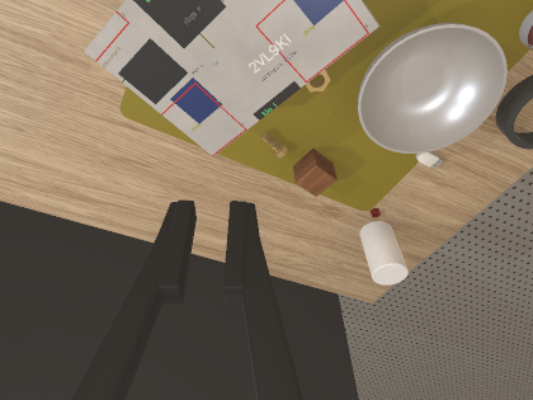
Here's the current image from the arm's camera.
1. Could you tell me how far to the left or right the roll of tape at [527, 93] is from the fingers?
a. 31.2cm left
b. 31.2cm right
b.
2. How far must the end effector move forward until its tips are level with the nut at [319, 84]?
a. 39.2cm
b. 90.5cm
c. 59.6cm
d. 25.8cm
d.
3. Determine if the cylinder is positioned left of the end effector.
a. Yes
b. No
b.
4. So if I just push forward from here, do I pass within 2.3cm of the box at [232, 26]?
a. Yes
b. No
a.
